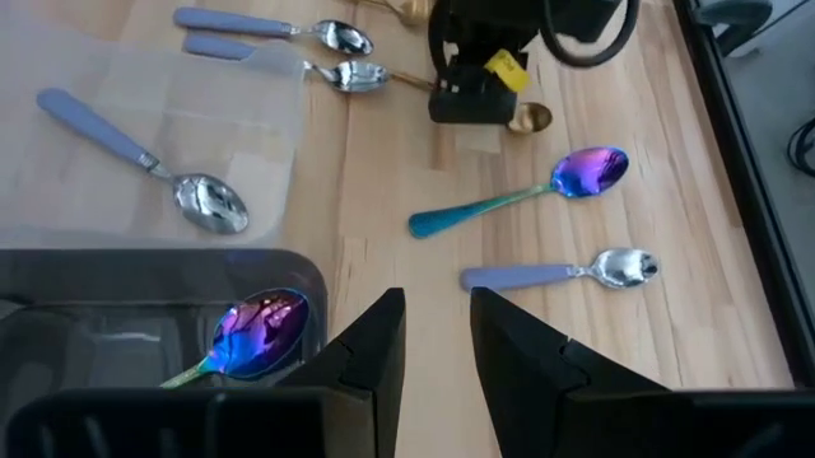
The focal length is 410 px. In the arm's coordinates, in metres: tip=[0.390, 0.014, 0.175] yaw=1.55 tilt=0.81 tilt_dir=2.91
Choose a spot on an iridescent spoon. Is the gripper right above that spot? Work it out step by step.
Iridescent spoon: at (261, 333)
Where the gripper would land: (361, 371)
Gap right in the picture ≈ -0.061 m
Gap up in the picture ≈ 0.014 m
Picture right, in the arm's axes = (cos(yaw), sin(yaw)) = (cos(1.55), sin(1.55)) = (0.021, 1.000)
Picture up, in the arm's axes = (-sin(yaw), cos(yaw)) = (-1.000, 0.021)
Move = gap right × picture right + gap up × picture up = -0.061 × (0.021, 1.000) + 0.014 × (-1.000, 0.021) = (-0.015, -0.061) m
Target = tip + move = (0.390, 0.014) + (-0.015, -0.061) = (0.375, -0.047) m
Distance to move = √((-0.015)² + (-0.061)²) = 0.063 m
Lined up (within 0.02 m)? 0.063 ≥ 0.02, so no
